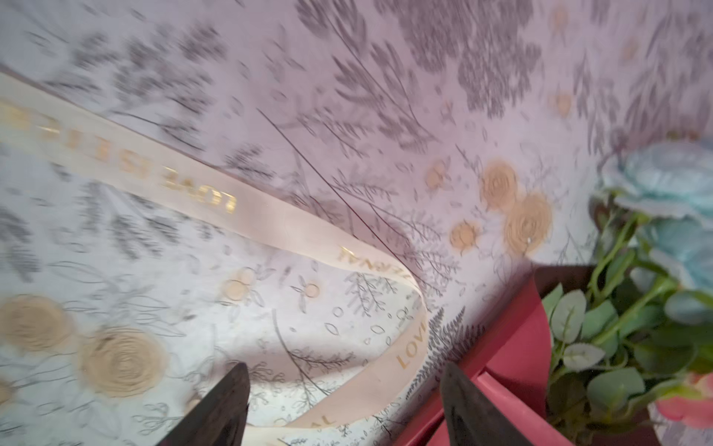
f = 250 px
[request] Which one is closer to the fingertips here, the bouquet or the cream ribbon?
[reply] The cream ribbon
